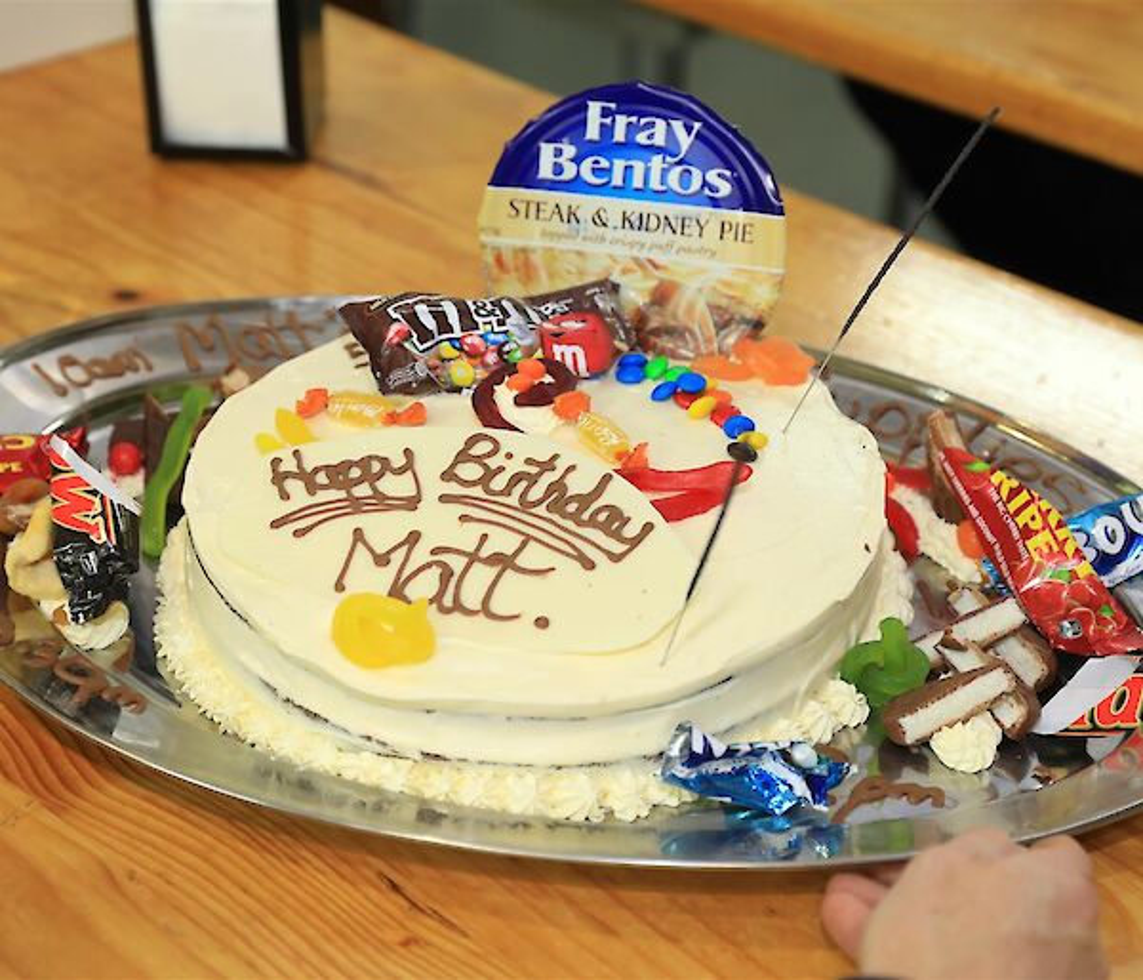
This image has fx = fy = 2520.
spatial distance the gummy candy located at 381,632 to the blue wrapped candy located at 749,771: 161 millimeters.
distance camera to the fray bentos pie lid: 1233 millimeters.
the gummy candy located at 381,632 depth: 1029 millimeters.
